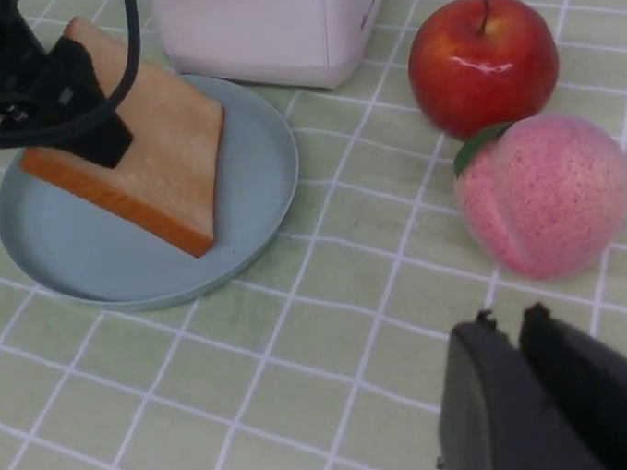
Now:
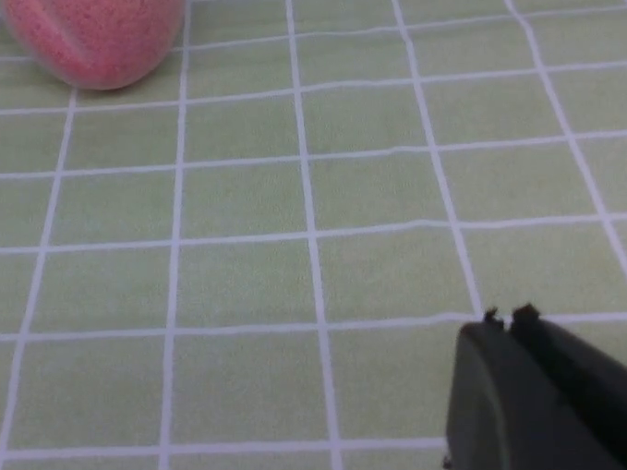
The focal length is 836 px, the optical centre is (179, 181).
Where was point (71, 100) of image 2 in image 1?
[495, 271]
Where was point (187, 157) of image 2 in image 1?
hidden
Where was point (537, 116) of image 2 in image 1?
out of view
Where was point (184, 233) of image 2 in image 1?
hidden
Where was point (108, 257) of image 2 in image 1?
hidden
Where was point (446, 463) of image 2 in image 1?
on the gripper
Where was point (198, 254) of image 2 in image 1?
hidden
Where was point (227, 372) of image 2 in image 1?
out of view
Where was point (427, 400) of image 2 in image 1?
out of view
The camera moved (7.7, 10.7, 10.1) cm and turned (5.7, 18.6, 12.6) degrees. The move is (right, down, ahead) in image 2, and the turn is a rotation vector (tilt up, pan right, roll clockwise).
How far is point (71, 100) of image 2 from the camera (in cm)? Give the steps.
Same point in image 1: (495, 271)
Lens distortion: small
With the camera's turn undone = (495, 271) rotated by (-5.7, -18.6, -12.6) degrees = (233, 309)
Parallax in y = 309 − 100 = 209 px
Pixels from centre = 309 − 181 = 128 px
Depth = (focal length × move down − pixels from centre × move ahead) ÷ parallax = (836 × 10.7 − 128 × 10.1) ÷ 209 = (8945.2 − 1292.8) ÷ 209 = 7652.4 ÷ 209 = 36.6 cm
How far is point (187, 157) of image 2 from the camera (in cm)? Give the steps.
Same point in image 1: hidden, so can't triangulate
Estimated depth ≈ 33.4 cm
